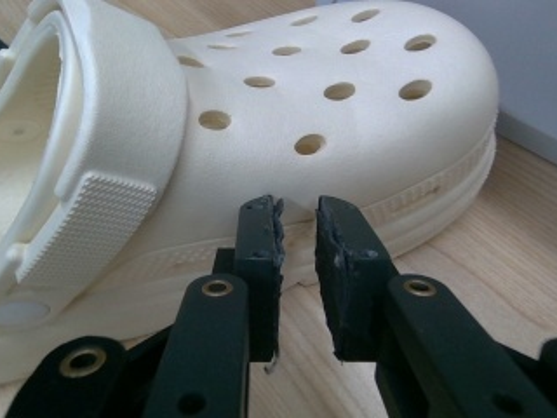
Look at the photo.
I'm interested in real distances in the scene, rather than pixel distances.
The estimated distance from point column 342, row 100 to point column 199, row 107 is 4.1 cm.
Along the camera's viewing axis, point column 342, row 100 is 11.0 cm out.
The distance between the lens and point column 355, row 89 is 11.3 cm.
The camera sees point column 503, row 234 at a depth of 15.3 cm.
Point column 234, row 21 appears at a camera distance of 24.3 cm.
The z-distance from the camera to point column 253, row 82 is 11.7 cm.
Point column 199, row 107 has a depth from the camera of 9.5 cm.
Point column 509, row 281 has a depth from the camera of 14.4 cm.
